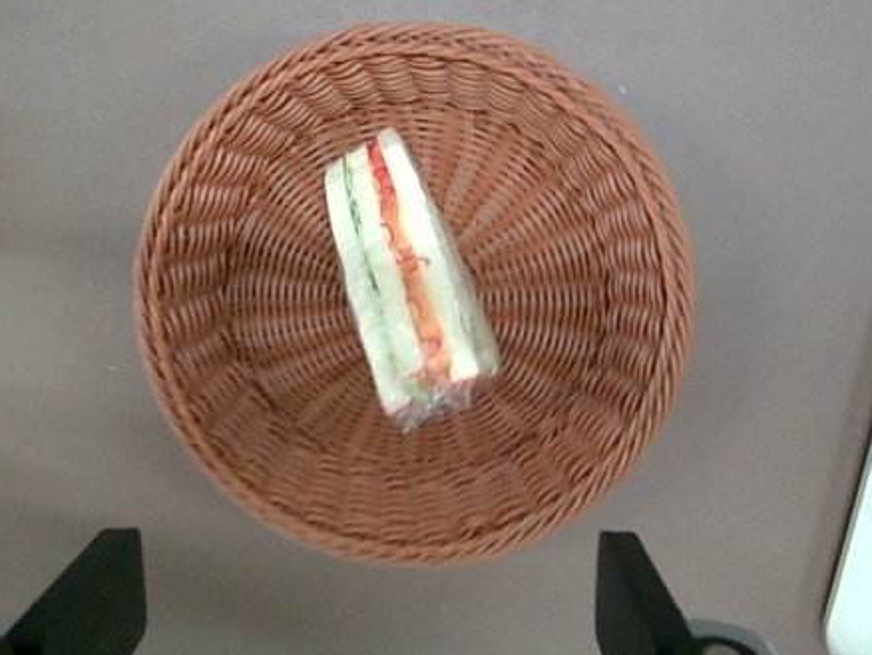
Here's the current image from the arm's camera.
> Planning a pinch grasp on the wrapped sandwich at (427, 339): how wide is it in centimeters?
That'd be about 5.5 cm.
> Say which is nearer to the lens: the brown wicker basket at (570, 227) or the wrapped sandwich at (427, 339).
Closer: the wrapped sandwich
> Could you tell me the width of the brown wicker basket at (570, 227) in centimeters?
That'd be about 28.9 cm.
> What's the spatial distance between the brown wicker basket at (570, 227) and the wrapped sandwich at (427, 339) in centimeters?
About 13.7 cm apart.
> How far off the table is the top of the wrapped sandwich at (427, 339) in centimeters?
It reaches 13.1 cm.
